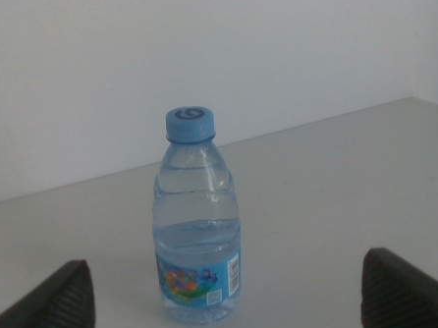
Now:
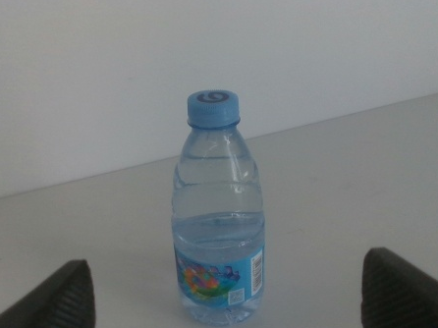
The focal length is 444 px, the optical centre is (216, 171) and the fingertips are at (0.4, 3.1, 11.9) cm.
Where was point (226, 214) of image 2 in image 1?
[203, 222]
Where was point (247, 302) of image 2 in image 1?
[225, 302]
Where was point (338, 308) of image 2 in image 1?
[311, 306]
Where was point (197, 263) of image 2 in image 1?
[177, 267]
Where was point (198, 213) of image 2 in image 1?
[177, 221]
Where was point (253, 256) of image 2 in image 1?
[230, 259]
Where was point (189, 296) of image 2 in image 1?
[170, 297]
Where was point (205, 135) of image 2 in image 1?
[183, 149]
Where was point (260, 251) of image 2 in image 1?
[236, 255]
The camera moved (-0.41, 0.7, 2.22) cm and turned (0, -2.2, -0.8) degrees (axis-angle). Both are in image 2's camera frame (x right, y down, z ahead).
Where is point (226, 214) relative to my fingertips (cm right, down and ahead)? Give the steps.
Same point in image 1: (203, 222)
Lens distortion: small
Corrected for the turn = (203, 222) rotated by (0, 2.2, 0.8) degrees = (219, 222)
Shift in y = 222 - 214 = 8 px, too small to triangulate
Depth by eye ~ 29.4 cm
Right of the camera = (x - centre x) * depth / focal length = (226 - 216) * 29.4 / 444 = 0.7 cm
Down from the camera = (y - centre y) * depth / focal length = (214 - 171) * 29.4 / 444 = 2.8 cm
Offset = (right, down, depth) - fingertips = (0.7, 2.8, 29.4) - (0.4, 3.1, 11.9) = (0.3, -0.3, 17.5) cm
Between the fingers? no
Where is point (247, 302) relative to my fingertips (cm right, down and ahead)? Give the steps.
Same point in image 1: (225, 302)
Lens distortion: small
Corrected for the turn = (225, 302) rotated by (0, 2.2, 0.8) degrees = (240, 302)
Shift in x = 240 - 247 = -7 px, too small to triangulate
Depth by eye ~ 32.9 cm
Right of the camera = (x - centre x) * depth / focal length = (247 - 216) * 32.9 / 444 = 2.3 cm
Down from the camera = (y - centre y) * depth / focal length = (302 - 171) * 32.9 / 444 = 9.7 cm
Offset = (right, down, depth) - fingertips = (2.3, 9.7, 32.9) - (0.4, 3.1, 11.9) = (1.9, 6.6, 21.0) cm
Between the fingers? no
